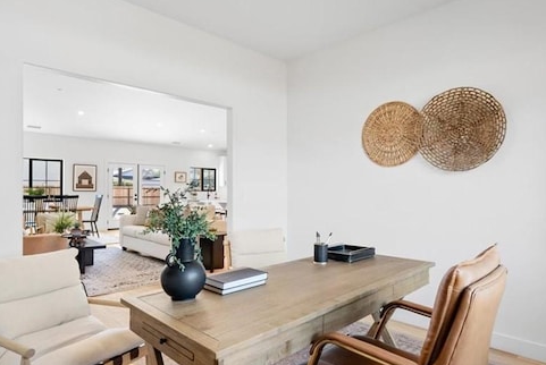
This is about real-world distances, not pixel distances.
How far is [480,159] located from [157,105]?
5078 millimetres

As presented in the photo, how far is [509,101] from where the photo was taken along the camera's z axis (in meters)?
2.63

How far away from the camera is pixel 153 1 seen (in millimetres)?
2932

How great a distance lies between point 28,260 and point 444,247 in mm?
3024

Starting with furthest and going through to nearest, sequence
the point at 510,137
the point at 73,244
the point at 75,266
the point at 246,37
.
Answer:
1. the point at 73,244
2. the point at 246,37
3. the point at 510,137
4. the point at 75,266

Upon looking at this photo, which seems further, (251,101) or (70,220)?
(70,220)

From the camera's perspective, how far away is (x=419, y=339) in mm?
2765

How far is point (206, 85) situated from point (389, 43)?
1.79 meters

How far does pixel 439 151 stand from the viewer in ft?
9.60

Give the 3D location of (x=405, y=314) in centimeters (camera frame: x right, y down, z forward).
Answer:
(122, 122, 315)

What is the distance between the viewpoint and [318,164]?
3.90m

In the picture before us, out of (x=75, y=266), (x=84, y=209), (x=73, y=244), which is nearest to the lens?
(x=75, y=266)

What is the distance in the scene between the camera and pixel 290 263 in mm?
2213

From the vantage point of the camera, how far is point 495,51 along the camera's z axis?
2711mm

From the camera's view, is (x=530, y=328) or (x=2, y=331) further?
(x=530, y=328)

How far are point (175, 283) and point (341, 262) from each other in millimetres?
1187

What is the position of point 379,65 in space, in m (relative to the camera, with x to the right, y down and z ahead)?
(1.02, -1.12, 3.41)

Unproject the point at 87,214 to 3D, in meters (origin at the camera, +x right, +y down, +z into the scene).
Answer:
(-5.18, 0.92, 9.65)

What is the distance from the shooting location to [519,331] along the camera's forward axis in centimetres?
254

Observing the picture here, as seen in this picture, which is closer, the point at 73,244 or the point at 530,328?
the point at 530,328

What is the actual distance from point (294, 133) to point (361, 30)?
4.22ft

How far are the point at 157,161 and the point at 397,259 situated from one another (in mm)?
9649

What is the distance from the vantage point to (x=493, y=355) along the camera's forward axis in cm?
254
